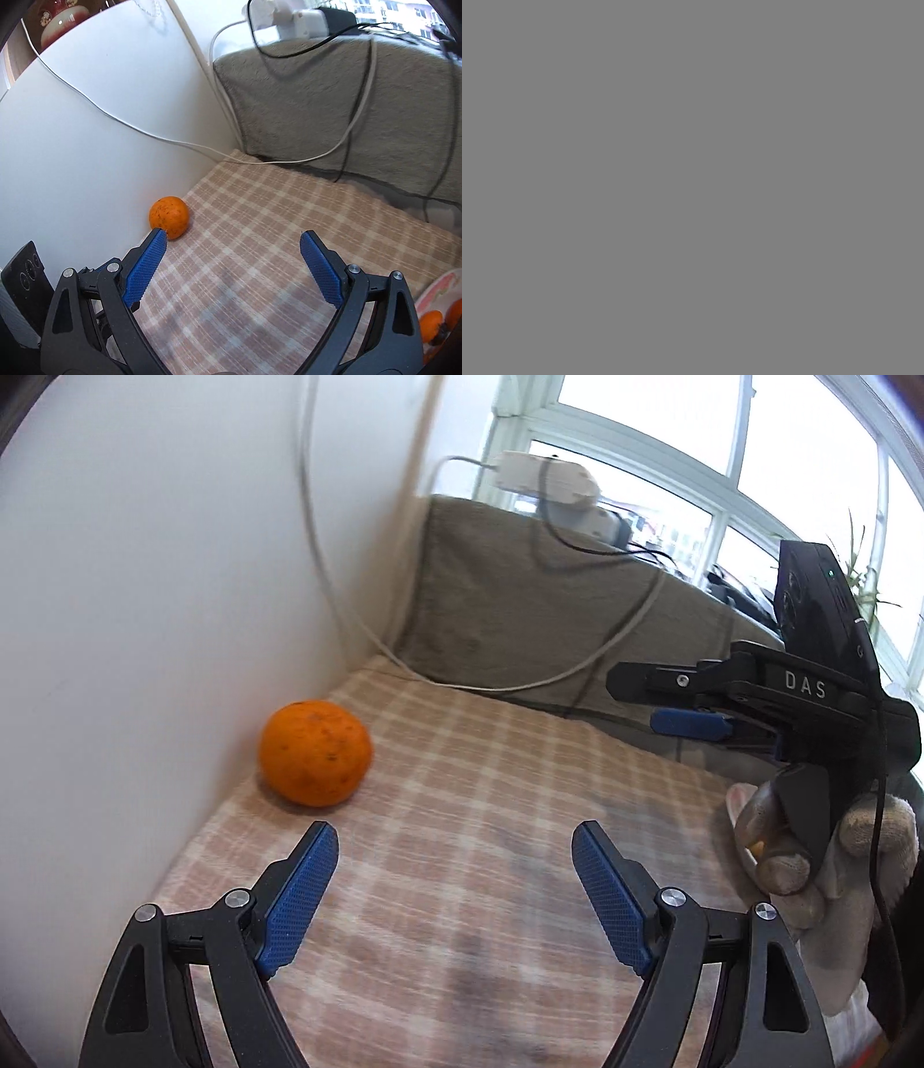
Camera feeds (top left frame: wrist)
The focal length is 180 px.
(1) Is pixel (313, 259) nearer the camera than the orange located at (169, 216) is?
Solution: Yes.
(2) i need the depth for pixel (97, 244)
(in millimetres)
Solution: Around 238 mm.
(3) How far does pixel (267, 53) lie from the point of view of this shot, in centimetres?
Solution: Around 16.8 cm.
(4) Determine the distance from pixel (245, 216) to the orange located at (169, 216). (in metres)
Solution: Around 0.114 m.
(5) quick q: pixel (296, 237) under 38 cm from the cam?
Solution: Yes.
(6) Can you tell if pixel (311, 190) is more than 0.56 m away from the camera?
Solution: No.
